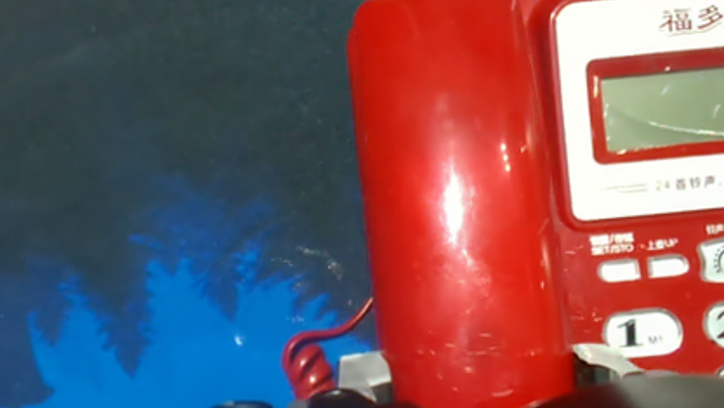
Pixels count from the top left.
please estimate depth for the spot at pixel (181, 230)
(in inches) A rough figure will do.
11 inches

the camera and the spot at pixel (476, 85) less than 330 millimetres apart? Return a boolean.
true

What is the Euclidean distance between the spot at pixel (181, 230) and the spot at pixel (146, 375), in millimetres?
54 millimetres

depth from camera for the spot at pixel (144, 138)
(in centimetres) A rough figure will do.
30 centimetres

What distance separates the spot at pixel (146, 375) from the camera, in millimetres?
279 millimetres

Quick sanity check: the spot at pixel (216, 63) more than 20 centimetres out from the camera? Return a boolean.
true

